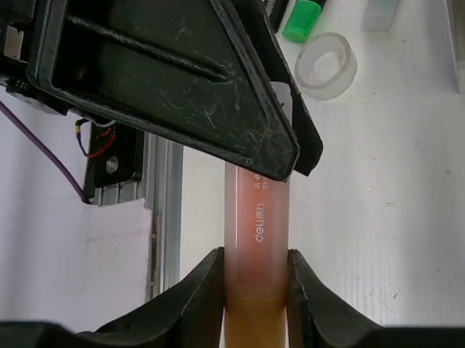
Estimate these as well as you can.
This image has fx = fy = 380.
[request] What advance is still needed to bring the fingertips level with the mint-green marker? Roughly is fine. Tell me briefly.
[reply] That'd be 276 mm.
[request] How far in the gripper's pointing direction does the highlighter seen at <257, 199> lie beyond the fingertips? Roughly is fine. Tell me briefly.
[reply] Estimated 6 mm.
[request] Tell me the sideways offset of the mint-green marker relative to the end effector. Roughly is fine. Tell me briefly.
[reply] Roughly 37 mm to the right.
